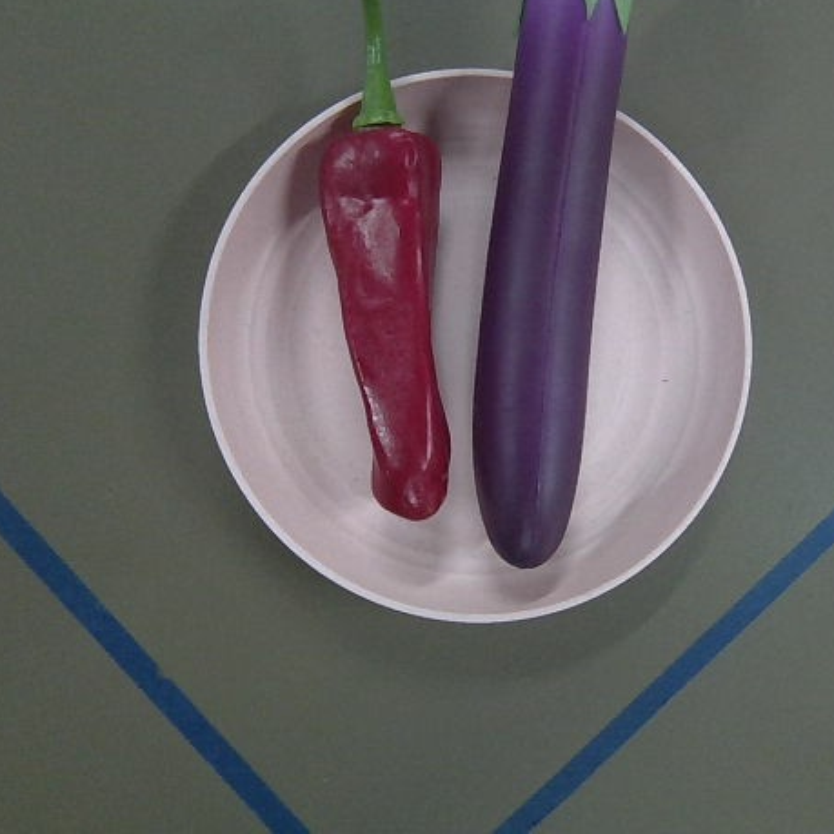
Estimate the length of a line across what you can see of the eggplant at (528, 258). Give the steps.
True size: about 3.9 cm
Edges: (487, 254), (597, 267)
Size in the image = sqrt((597 - 487)^2 + (267 - 254)^2) = 111 px
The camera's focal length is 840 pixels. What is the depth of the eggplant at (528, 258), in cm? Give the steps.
Distance from the camera = focal length * true size / size in the image = 840 * 3.9 / 111 = 29.5 cm
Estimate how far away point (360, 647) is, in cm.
31.8
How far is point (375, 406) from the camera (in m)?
0.285
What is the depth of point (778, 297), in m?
0.346
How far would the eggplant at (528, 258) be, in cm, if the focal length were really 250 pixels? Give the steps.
Distance from the camera = focal length * true size / size in the image = 250 * 3.9 / 111 = 8.8 cm
